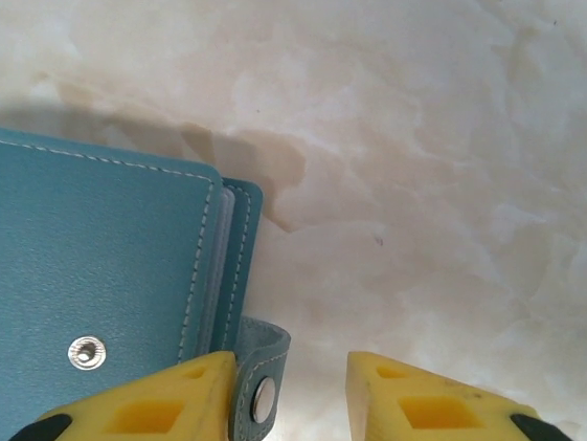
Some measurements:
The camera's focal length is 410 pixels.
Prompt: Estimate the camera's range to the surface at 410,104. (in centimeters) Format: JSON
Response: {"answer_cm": 14}

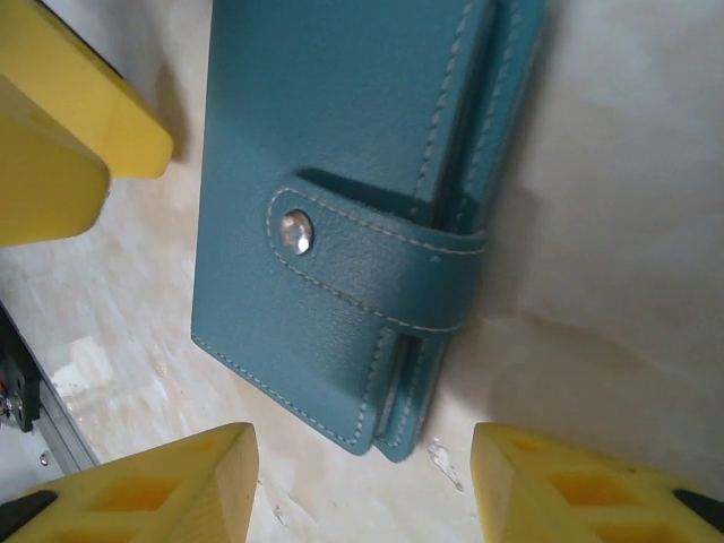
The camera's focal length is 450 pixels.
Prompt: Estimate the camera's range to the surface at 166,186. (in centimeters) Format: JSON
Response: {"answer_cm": 16}

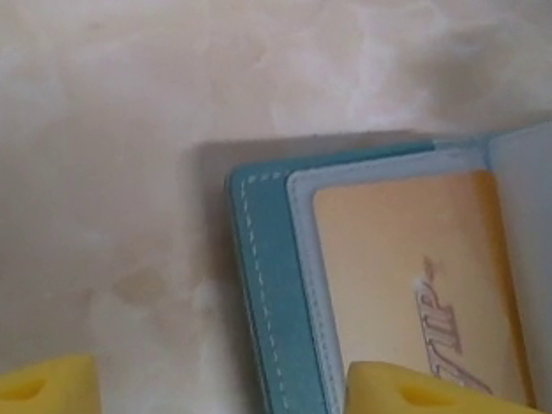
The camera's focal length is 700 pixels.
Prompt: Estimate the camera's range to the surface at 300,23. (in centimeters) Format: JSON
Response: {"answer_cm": 16}

